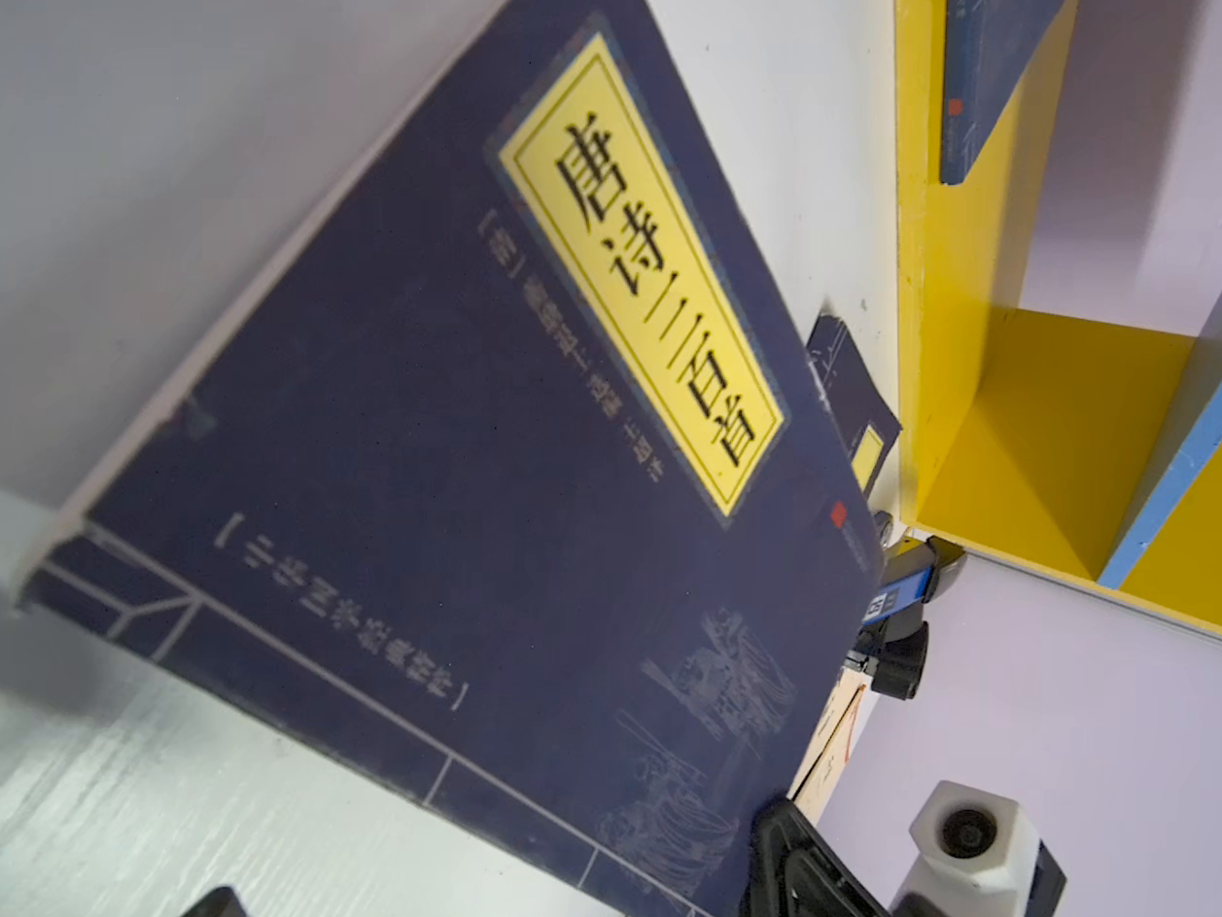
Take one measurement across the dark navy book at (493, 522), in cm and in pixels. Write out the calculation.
Actual size ≈ 12.5 cm
Edges: (363, 773), (700, 126)
Size in the image = √((700 - 363)² + (773 - 126)²) = 730 px
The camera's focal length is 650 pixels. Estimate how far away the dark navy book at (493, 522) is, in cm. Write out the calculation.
Distance from the camera = focal length · actual size / size in the image = 650 · 12.5 / 730 = 11.1 cm
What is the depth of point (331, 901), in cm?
15.8
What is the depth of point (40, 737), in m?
0.096
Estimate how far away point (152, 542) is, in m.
0.078
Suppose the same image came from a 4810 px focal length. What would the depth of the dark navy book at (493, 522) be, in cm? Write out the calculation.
Distance from the camera = focal length · actual size / size in the image = 4810 · 12.5 / 730 = 82.4 cm
